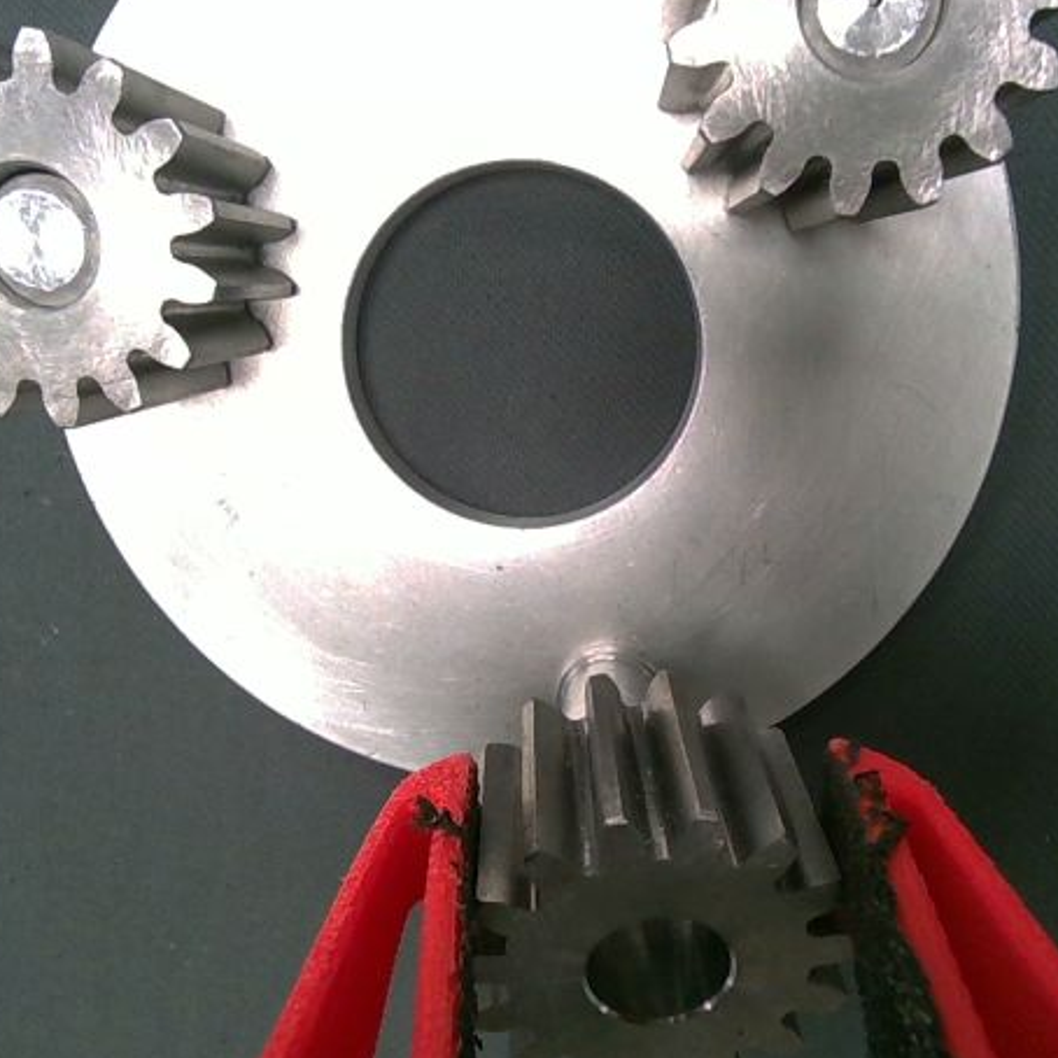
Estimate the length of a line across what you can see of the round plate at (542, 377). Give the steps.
True span ≈ 11.0 cm
Opposite edges: (236, 377), (1010, 377)
Apparent span = 1010 - 236 = 774 px
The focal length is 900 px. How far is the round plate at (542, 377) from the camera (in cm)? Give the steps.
Distance = focal length · true span / apparent span = 900 · 11.0 / 774 = 12.8 cm
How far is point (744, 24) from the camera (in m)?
0.090
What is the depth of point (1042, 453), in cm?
13.4
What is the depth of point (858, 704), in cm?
14.6
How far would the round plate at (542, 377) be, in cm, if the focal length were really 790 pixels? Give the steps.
Distance = focal length · true span / apparent span = 790 · 11.0 / 774 = 11.2 cm
